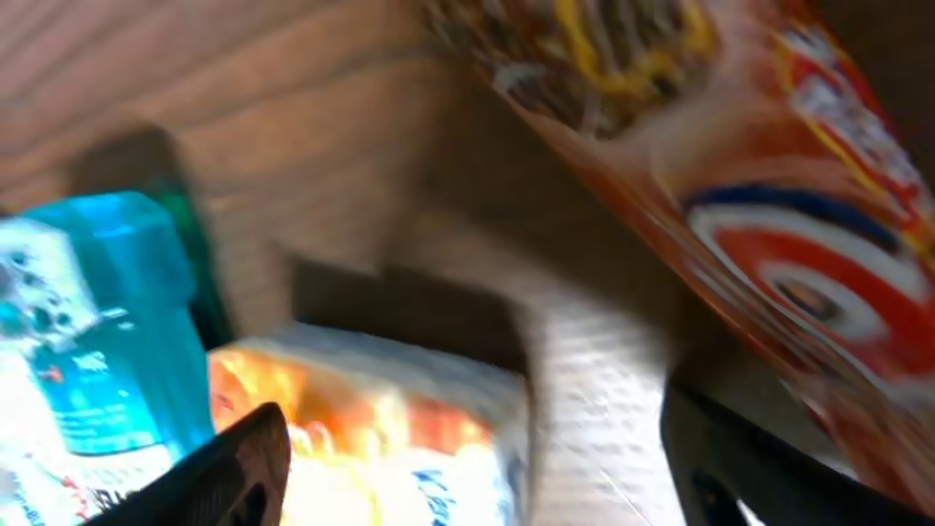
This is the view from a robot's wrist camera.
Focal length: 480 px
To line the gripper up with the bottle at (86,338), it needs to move 100mm left.
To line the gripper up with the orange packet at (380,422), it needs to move 16mm left.
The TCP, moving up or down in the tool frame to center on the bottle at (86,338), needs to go 1mm up.
